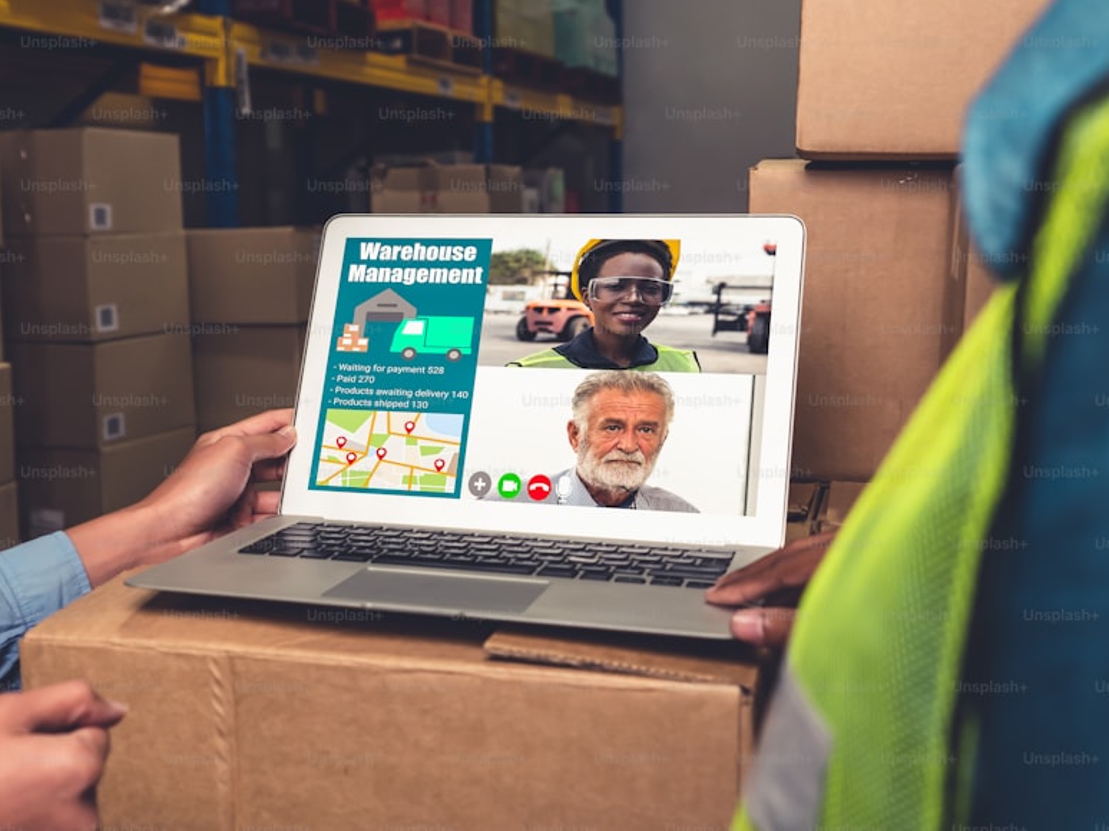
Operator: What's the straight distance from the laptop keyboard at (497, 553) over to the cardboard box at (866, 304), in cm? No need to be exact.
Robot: About 33 cm
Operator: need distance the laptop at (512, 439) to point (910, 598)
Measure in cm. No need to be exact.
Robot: About 50 cm
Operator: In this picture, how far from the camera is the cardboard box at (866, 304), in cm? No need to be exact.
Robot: About 116 cm
